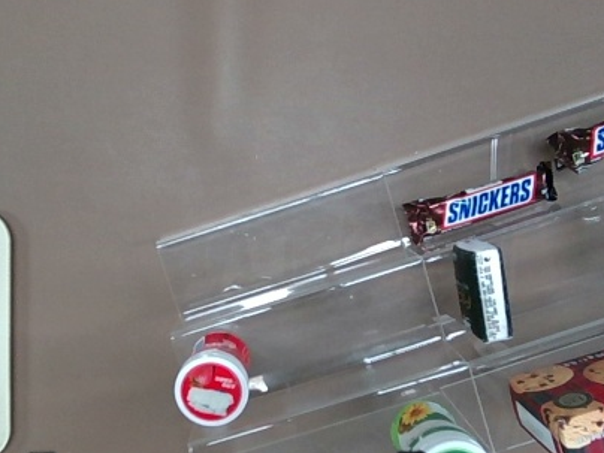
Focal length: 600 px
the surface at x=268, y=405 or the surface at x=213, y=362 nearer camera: the surface at x=213, y=362
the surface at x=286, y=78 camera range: 56 cm
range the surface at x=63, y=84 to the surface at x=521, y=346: 48 cm
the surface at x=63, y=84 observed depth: 56 cm
